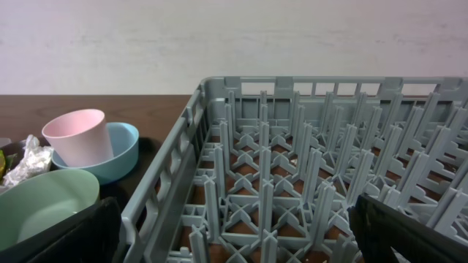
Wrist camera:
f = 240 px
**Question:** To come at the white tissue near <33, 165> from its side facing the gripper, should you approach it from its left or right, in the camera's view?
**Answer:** right

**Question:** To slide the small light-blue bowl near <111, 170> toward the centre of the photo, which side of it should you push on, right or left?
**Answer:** left

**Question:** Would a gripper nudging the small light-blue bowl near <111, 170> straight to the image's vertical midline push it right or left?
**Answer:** right

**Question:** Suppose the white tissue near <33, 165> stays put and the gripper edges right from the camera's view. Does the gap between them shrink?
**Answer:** no

